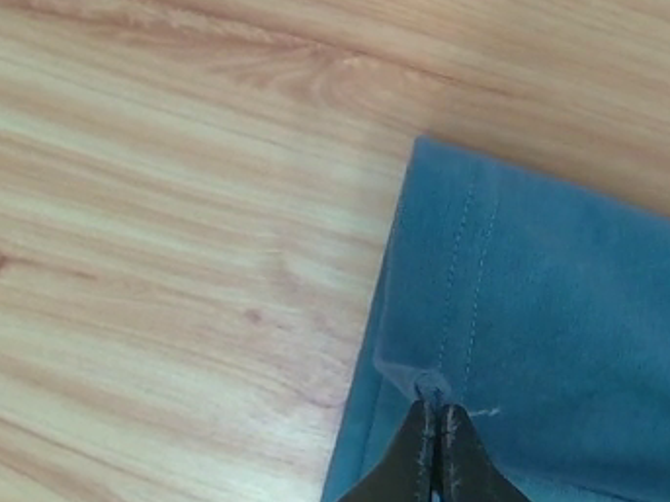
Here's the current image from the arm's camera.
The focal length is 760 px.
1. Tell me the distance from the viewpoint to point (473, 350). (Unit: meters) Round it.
0.19 meters
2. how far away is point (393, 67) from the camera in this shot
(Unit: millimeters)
195 millimeters
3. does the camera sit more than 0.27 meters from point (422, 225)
no
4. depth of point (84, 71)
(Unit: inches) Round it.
8 inches
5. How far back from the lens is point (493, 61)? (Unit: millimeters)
191 millimeters
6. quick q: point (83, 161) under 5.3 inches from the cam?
no
